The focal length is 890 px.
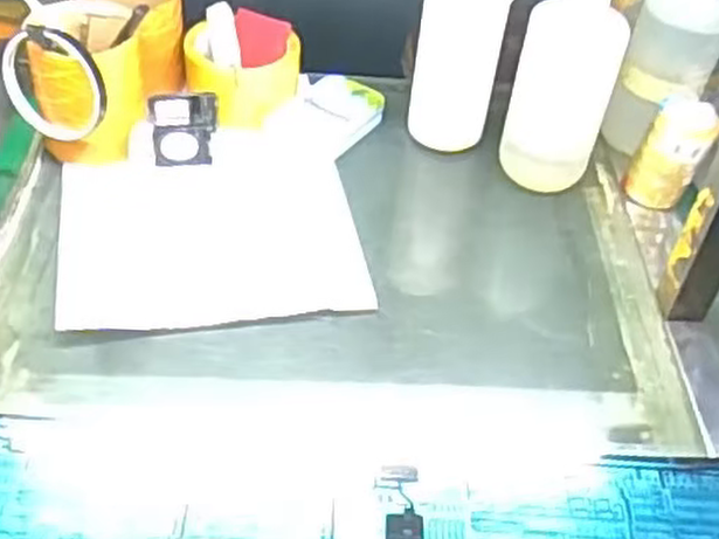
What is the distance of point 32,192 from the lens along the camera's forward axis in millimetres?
677

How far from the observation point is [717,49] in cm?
70.3

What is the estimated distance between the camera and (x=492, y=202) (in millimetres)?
760

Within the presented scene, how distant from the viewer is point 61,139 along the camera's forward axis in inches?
26.49

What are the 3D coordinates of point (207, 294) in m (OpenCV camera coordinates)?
(-0.106, 0.017, 0.619)

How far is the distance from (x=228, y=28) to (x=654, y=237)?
1.320 ft

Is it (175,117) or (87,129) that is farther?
(175,117)

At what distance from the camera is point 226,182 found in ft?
2.289

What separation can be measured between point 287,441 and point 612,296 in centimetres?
26.7

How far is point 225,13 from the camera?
2.490ft

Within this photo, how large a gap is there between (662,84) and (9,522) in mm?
558

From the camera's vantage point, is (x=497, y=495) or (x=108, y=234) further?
(x=108, y=234)

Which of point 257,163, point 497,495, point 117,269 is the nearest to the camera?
point 497,495

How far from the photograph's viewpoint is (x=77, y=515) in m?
0.484

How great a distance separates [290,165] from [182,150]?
0.281 feet

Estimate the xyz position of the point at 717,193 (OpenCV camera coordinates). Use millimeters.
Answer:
(230, -49, 566)

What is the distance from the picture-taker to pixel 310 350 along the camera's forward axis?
1.926 feet

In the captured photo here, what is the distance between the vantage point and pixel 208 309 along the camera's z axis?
0.610 meters

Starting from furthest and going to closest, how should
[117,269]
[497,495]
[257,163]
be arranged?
[257,163] → [117,269] → [497,495]

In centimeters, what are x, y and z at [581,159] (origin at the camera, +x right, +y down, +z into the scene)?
(17.9, -8.9, 71.2)

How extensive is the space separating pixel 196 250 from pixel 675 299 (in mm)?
345

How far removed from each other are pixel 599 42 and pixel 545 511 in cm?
34.1

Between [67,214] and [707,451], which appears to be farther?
[67,214]
